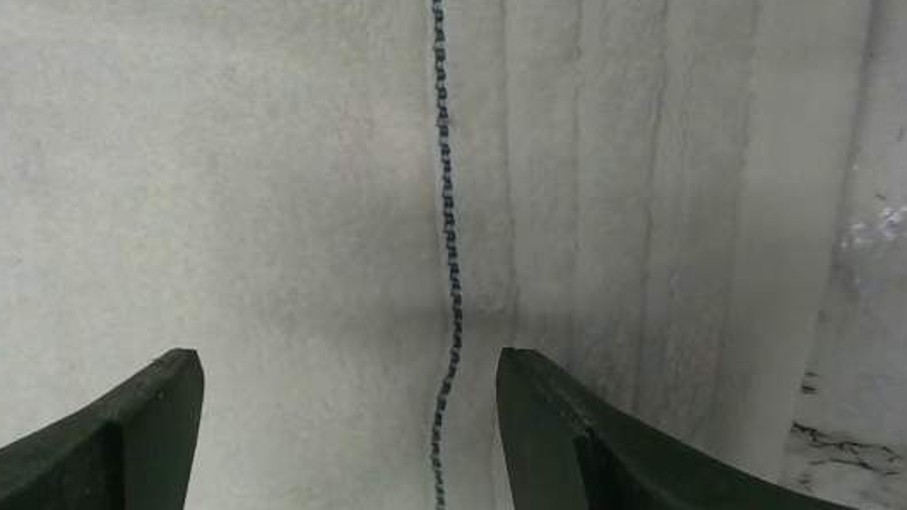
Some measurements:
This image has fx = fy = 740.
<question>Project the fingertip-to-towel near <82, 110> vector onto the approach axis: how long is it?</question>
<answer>82 mm.</answer>
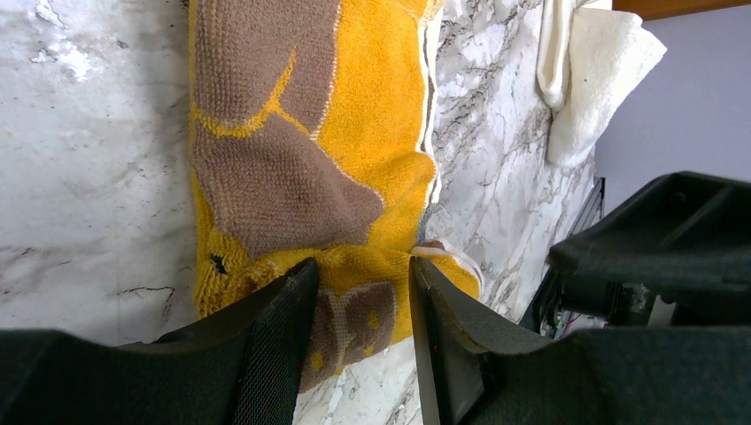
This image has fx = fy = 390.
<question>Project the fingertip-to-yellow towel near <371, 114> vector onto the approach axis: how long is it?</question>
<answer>54 mm.</answer>
